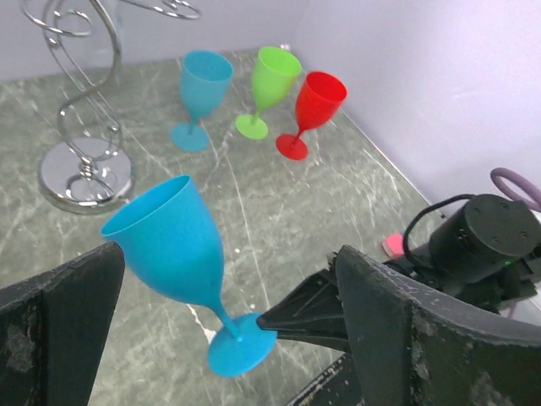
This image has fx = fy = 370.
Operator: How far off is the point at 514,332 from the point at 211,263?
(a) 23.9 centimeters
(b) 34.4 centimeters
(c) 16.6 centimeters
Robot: (a)
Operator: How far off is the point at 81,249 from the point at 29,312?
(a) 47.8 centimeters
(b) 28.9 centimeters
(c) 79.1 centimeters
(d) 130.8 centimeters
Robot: (a)
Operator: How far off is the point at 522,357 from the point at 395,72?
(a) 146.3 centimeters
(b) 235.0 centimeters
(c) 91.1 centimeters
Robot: (c)
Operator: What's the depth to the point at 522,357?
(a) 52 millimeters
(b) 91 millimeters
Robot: (a)
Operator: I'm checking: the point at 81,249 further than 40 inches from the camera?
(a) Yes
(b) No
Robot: (b)
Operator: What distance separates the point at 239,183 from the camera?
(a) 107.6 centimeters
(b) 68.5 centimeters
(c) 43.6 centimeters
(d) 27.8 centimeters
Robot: (b)
